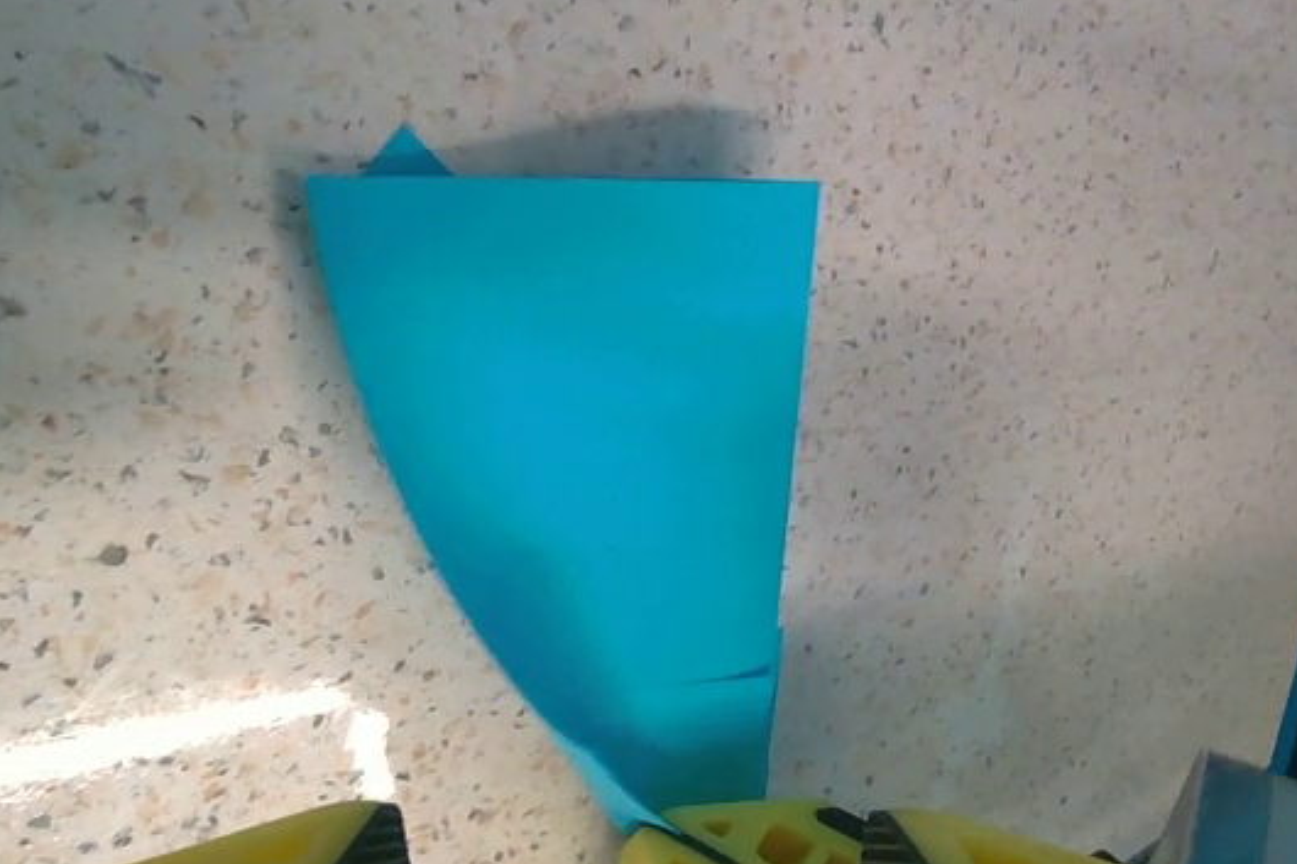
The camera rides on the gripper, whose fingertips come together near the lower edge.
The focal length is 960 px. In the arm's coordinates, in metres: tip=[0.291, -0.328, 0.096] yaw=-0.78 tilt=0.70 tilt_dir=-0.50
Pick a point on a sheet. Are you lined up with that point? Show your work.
Sheet: pixel (576, 405)
Spot straight below the gripper: (310, 588)
Offset right in the picture ≈ 0.050 m
Offset up in the picture ≈ 0.026 m
Picture right, in the arm's axes = (cos(yaw), sin(yaw)) = (cos(-0.78), sin(-0.78)) = (0.711, -0.703)
Picture up, in the arm's axes = (-sin(yaw), cos(yaw)) = (0.703, 0.711)
Move = offset right * picture right + offset up * picture up = 0.050 * (0.711, -0.703) + 0.026 * (0.703, 0.711) = (0.054, -0.017) m
Target = tip + move = (0.291, -0.328) + (0.054, -0.017) = (0.345, -0.345) m
Length of the move = sqrt(0.054^2 + (-0.017)^2) = 0.057 m
Lined up (within 0.02 m)? 0.057 >= 0.02, so no
